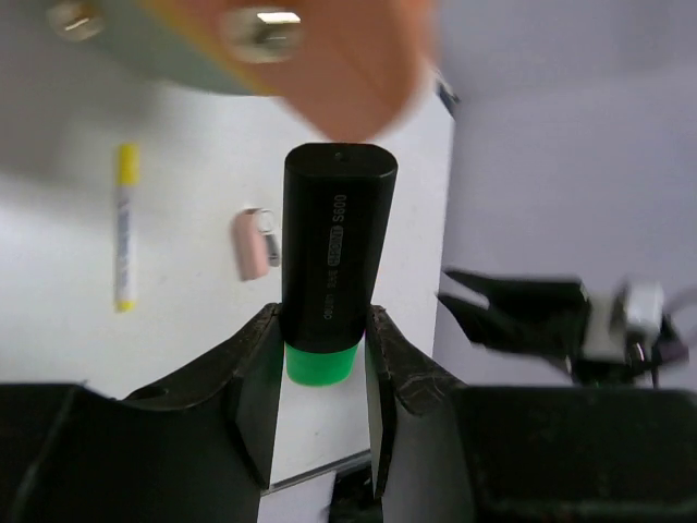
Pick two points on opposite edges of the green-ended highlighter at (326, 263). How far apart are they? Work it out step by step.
Physical span: about 2.6 cm
Opposite edges: (283, 262), (378, 266)
Span in pixels = sqrt((378 - 283)^2 + (266 - 262)^2) = 95 px
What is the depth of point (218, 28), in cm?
13.9
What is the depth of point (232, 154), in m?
0.41
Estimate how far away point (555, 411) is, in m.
0.03
